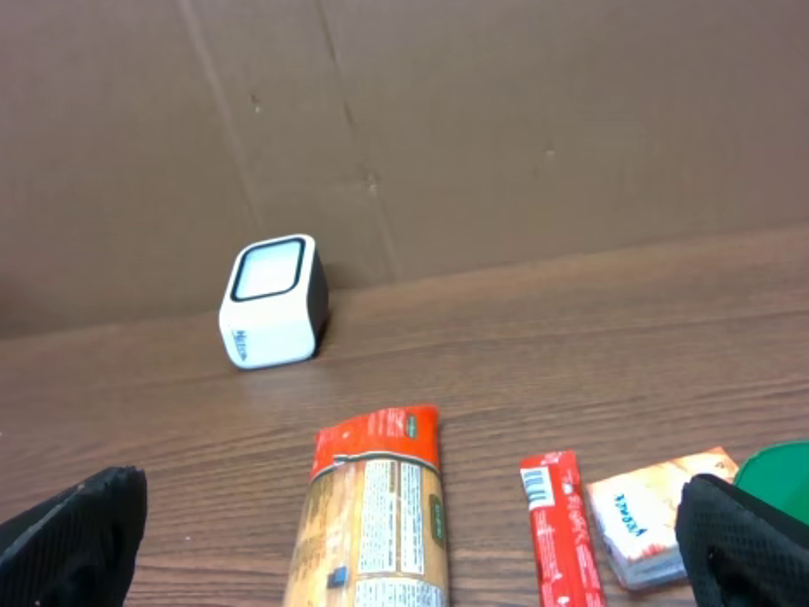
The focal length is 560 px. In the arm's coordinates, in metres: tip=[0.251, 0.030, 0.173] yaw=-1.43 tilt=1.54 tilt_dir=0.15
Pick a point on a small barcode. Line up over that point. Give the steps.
Small barcode: pixel (533, 476)
Spot straight below the gripper: below the image
Offset right in the image ≈ 0.030 m
Offset up in the image ≈ 0.178 m
Image right, in the arm's axes = (cos(yaw), sin(yaw)) = (cos(-1.43), sin(-1.43)) = (0.140, -0.990)
Image up, in the arm's axes = (-sin(yaw), cos(yaw)) = (0.990, 0.140)
Move = offset right * image right + offset up * image up = 0.030 * (0.140, -0.990) + 0.178 * (0.990, 0.140) = (0.180, -0.005) m
Target = tip + move = (0.251, 0.030) + (0.180, -0.005) = (0.431, 0.025) m
Distance to move = sqrt(0.180^2 + (-0.005)^2) = 0.180 m
Lined up before moving (within 0.02 m)? 0.180 >= 0.02, so no
